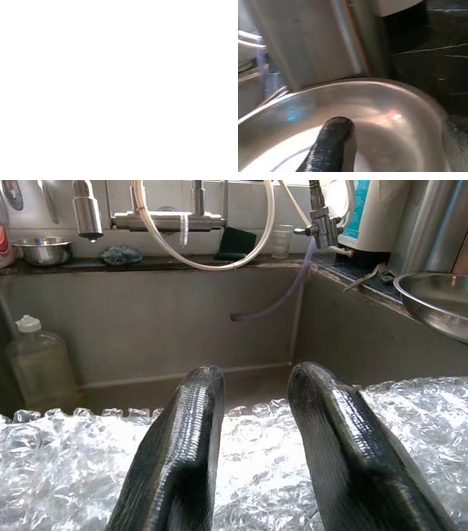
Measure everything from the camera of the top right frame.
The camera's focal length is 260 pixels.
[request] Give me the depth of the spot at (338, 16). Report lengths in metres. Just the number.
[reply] 0.23
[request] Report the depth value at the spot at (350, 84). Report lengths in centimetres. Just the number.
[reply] 23
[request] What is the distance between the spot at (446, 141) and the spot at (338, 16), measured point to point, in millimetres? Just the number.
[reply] 167
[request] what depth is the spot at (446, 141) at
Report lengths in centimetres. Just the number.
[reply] 9
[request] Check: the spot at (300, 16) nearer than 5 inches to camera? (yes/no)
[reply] no
